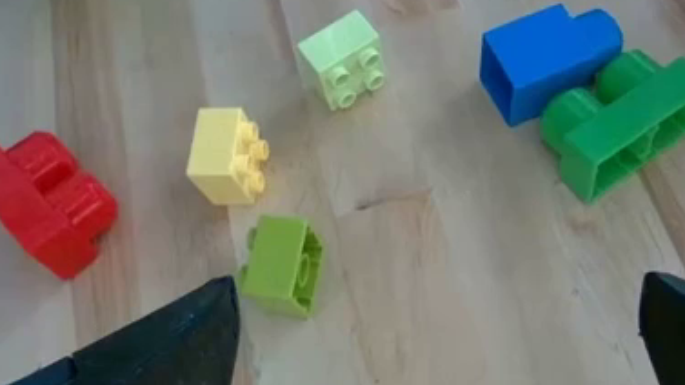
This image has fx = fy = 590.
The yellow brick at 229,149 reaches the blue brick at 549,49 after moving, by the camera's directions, 5.2 inches right, 1.7 inches up and 0.2 inches forward.
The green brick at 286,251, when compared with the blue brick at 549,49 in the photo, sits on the left.
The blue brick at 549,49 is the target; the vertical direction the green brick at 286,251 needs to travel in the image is up.
